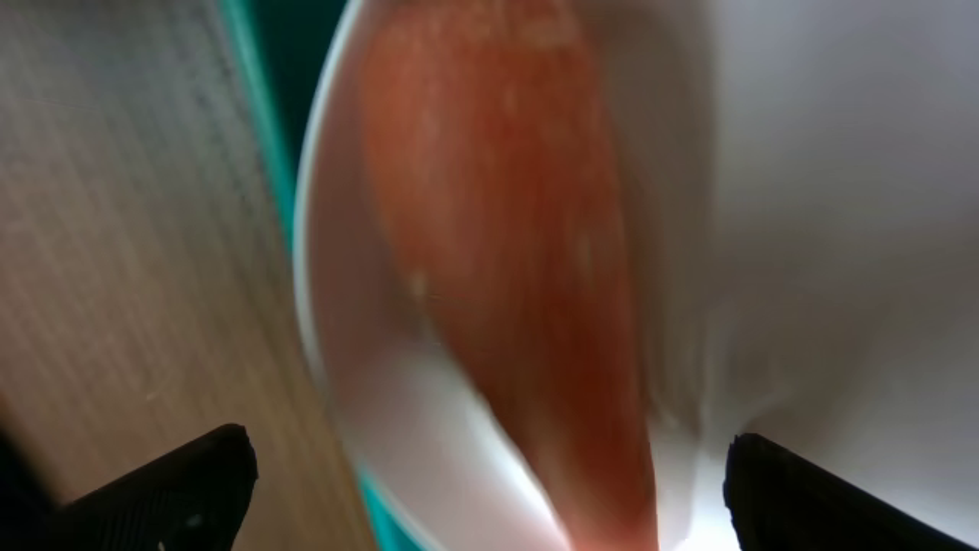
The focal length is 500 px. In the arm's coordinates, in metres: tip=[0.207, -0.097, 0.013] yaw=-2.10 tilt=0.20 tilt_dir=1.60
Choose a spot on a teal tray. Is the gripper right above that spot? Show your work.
Teal tray: at (280, 29)
Going straight down, the gripper lands at: (500, 388)
Gap right in the picture ≈ -0.028 m
Gap up in the picture ≈ 0.072 m
Picture right, in the arm's axes = (cos(yaw), sin(yaw)) = (cos(-2.10), sin(-2.10)) = (-0.505, -0.863)
Picture up, in the arm's axes = (-sin(yaw), cos(yaw)) = (0.863, -0.505)
Move = gap right × picture right + gap up × picture up = -0.028 × (-0.505, -0.863) + 0.072 × (0.863, -0.505) = (0.076, -0.012) m
Goal = tip + move = (0.207, -0.097) + (0.076, -0.012) = (0.283, -0.109) m
Length of the move = √(0.076² + (-0.012)²) = 0.077 m
Lined up (within 0.02 m)? 0.077 ≥ 0.02, so no
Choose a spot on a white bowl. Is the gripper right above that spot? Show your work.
White bowl: at (793, 104)
Going straight down, the gripper lands at: (500, 388)
Gap right in the picture ≈ 0.039 m
Gap up in the picture ≈ 0.064 m
Picture right, in the arm's axes = (cos(yaw), sin(yaw)) = (cos(-2.10), sin(-2.10)) = (-0.505, -0.863)
Picture up, in the arm's axes = (-sin(yaw), cos(yaw)) = (0.863, -0.505)
Move = gap right × picture right + gap up × picture up = 0.039 × (-0.505, -0.863) + 0.064 × (0.863, -0.505) = (0.036, -0.066) m
Goal = tip + move = (0.207, -0.097) + (0.036, -0.066) = (0.243, -0.163) m
Length of the move = √(0.036² + (-0.066)²) = 0.075 m
Lined up (within 0.02 m)? 0.075 ≥ 0.02, so no
